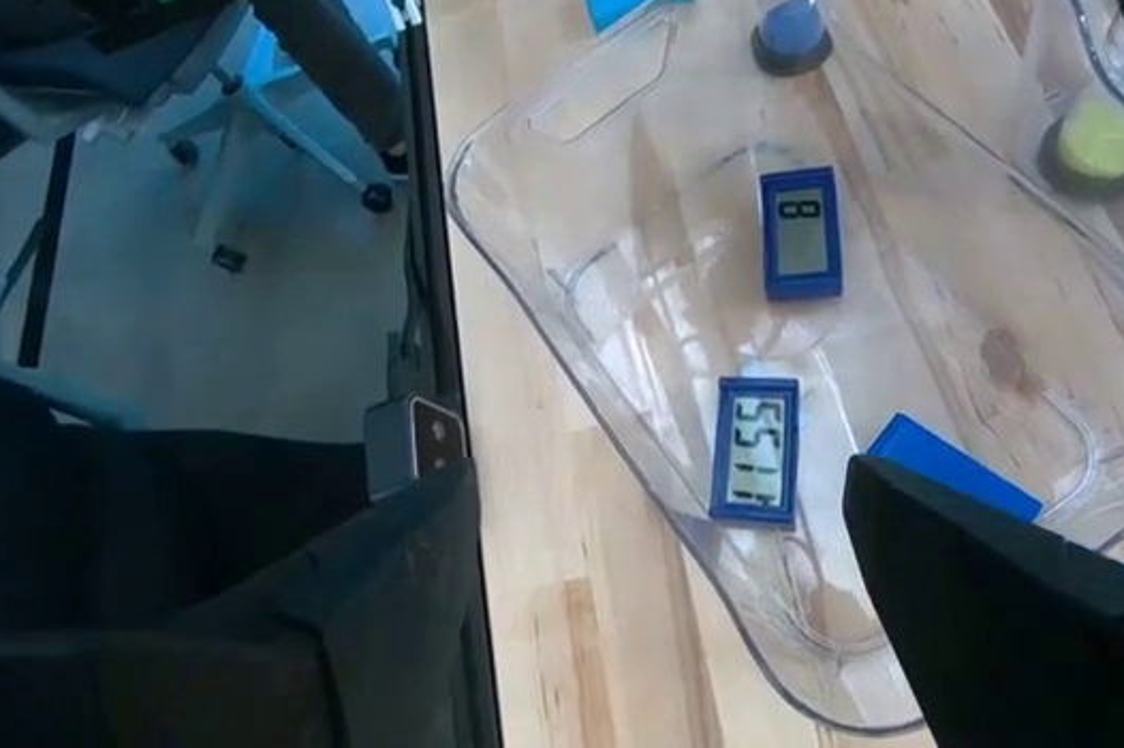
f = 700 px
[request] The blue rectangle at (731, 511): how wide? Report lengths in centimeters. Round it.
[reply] 3 centimeters
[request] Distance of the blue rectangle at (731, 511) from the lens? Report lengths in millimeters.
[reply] 286 millimeters
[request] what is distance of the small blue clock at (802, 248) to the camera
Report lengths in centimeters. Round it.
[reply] 32 centimeters
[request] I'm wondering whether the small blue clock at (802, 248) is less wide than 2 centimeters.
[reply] nope
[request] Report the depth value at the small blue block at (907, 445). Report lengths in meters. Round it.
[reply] 0.27 meters
